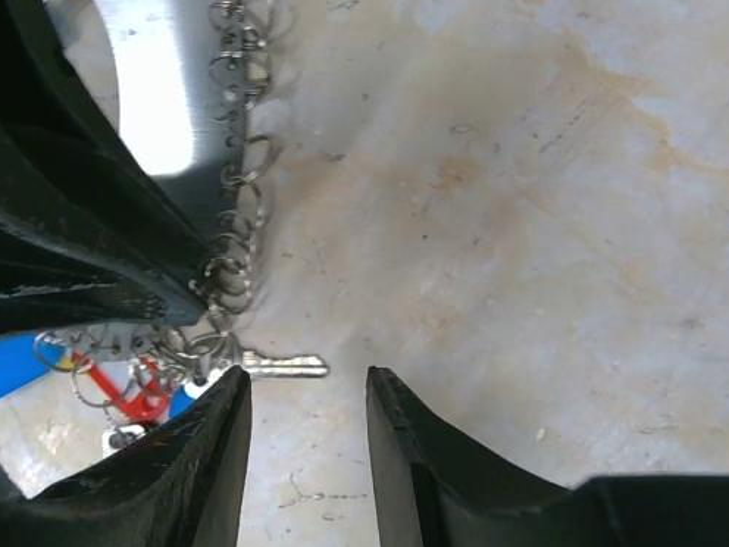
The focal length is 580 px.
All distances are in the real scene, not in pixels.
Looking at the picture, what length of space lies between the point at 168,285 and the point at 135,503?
120mm

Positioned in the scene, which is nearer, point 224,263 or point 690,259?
point 690,259

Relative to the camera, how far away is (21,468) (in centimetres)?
22.5

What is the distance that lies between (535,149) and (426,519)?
0.141 metres

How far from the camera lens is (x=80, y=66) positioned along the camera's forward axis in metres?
0.229

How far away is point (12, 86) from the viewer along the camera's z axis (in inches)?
5.13

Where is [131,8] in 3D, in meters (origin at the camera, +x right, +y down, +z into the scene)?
(-0.092, -0.105, 0.224)

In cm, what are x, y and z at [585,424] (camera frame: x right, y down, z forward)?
(6.7, 4.6, 17.7)

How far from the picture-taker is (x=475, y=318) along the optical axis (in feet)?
0.612

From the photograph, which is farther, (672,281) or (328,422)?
(328,422)

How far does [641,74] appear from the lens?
0.589 ft

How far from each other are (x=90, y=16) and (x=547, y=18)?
0.175 m

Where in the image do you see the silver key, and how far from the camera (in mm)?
(284, 365), 200 mm

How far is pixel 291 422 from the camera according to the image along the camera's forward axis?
199 millimetres

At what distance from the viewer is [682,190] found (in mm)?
175

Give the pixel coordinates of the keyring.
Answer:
(157,88)

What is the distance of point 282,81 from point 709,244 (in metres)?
0.146

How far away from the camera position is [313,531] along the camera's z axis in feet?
0.638

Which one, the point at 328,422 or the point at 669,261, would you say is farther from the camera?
the point at 328,422
